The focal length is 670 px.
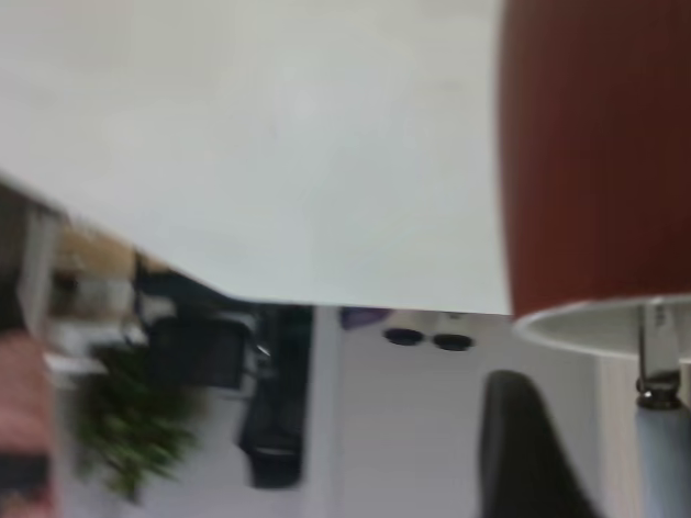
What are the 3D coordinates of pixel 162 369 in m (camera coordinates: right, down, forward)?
(-1.121, 0.677, 4.134)

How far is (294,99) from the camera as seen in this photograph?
25.3 cm

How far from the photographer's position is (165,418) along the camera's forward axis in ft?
19.98

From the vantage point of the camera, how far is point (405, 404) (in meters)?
1.69

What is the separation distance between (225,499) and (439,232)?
226.09 inches

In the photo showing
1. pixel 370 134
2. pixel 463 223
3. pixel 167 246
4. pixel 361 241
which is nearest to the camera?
pixel 370 134

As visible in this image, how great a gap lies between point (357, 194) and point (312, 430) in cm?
148.7

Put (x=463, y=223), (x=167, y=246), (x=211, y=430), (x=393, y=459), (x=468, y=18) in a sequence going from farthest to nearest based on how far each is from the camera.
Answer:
(x=211, y=430) > (x=393, y=459) > (x=167, y=246) > (x=463, y=223) > (x=468, y=18)

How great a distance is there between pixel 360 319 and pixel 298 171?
56.48 inches

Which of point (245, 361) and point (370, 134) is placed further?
point (245, 361)

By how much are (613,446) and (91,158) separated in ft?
4.26

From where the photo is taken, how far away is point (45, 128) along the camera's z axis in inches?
12.01

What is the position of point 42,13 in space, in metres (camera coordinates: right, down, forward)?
(-0.095, -0.077, 0.215)

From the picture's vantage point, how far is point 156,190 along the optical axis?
1.232ft

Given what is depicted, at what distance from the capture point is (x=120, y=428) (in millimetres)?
6122

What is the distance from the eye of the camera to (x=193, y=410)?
19.831ft

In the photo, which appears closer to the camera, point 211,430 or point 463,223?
point 463,223

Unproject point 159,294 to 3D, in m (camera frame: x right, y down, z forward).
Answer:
(-0.981, 0.190, 3.578)

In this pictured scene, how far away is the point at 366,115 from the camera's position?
0.26 meters

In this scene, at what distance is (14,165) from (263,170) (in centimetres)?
13.5

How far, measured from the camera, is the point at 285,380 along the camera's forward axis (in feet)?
15.21

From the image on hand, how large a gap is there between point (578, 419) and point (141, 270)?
2683 mm

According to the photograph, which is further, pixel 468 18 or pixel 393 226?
pixel 393 226
